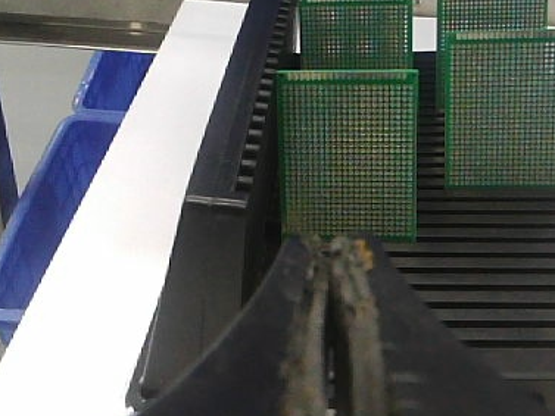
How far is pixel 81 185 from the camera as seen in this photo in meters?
1.066

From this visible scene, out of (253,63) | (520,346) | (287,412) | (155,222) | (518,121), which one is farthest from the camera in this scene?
(155,222)

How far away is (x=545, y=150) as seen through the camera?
0.335 metres

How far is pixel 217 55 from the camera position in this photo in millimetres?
503

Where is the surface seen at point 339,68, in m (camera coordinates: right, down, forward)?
(0.033, -0.074, 0.377)

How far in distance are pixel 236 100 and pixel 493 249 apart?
128 millimetres

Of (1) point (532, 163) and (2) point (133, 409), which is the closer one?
(2) point (133, 409)

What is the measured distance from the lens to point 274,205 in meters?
0.313

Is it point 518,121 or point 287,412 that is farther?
point 518,121

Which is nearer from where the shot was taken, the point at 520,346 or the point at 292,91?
the point at 520,346

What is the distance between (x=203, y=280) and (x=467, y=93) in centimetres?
16.9

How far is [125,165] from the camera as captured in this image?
40.2 cm

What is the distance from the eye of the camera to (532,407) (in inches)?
2.80

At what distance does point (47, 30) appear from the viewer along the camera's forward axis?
0.625 meters

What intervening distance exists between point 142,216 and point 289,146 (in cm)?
9.8

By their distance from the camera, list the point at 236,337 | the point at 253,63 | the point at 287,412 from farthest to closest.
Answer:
the point at 253,63 > the point at 236,337 > the point at 287,412

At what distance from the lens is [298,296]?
0.102 meters

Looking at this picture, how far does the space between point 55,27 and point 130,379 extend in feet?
1.366

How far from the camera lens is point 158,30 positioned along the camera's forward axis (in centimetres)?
61.1

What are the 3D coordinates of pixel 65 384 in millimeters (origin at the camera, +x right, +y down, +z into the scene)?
(-81, 67, 296)

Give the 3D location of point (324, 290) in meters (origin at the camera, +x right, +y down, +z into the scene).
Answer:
(0.007, 0.013, 0.115)

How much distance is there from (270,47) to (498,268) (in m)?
0.136

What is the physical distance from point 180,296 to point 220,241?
21 millimetres
